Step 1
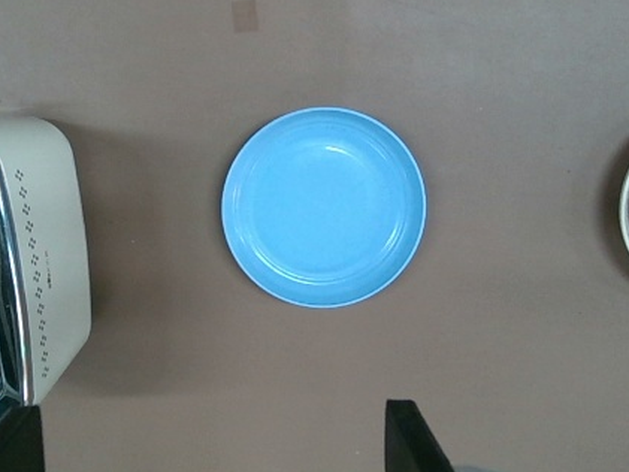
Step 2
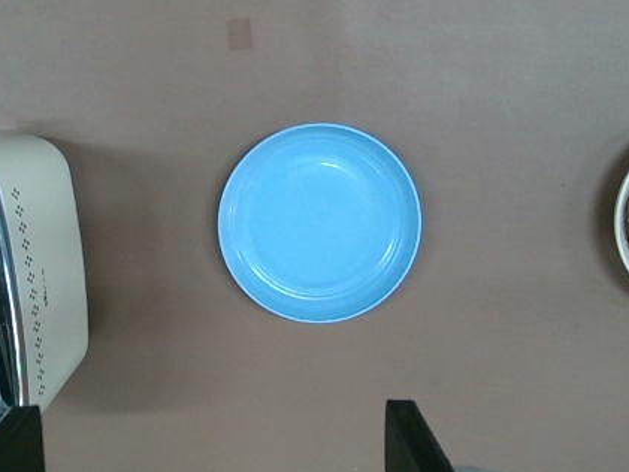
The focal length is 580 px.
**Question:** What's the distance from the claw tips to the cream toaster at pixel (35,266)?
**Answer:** 33.4 cm

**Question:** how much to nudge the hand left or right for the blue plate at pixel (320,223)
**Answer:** right 7.6 cm

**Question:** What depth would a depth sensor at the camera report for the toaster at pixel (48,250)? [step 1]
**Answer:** 47.3 cm

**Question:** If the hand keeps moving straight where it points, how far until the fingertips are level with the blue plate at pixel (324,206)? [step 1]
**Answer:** 42.0 cm

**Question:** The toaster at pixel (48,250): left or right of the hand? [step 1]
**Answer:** left

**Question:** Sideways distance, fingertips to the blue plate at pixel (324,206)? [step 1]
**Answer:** right 8.0 cm

